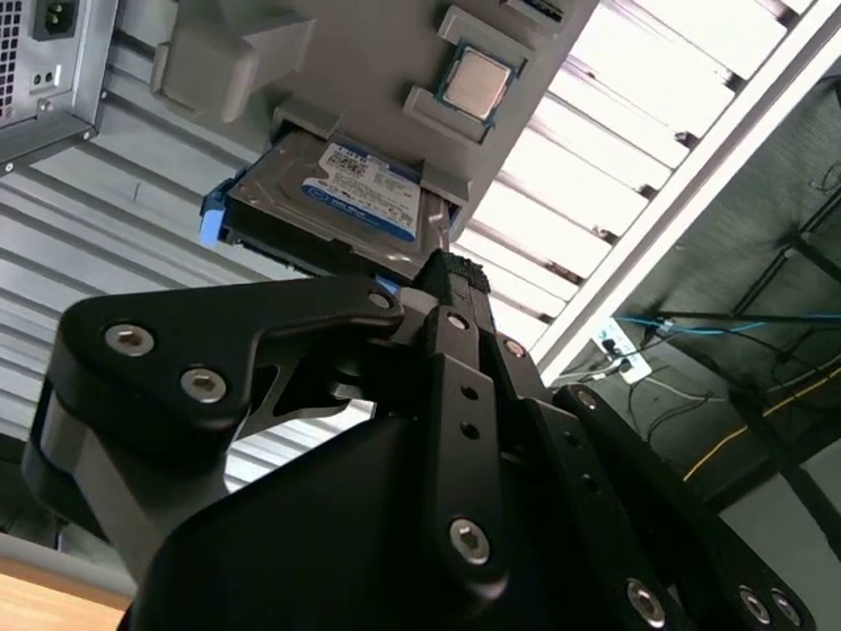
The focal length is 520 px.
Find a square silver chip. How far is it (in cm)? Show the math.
Position in the image: (477, 82)
Edges: (452, 71), (501, 96)
Apparent size = √((501 - 452)² + (96 - 71)²) = 55 px
True size ≈ 3.3 cm
Distance from the camera = focal length × true size / apparent size = 520 × 3.3 / 55 = 31.2 cm
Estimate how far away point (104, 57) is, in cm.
31.8
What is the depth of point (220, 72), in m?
0.194
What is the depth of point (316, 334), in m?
0.098
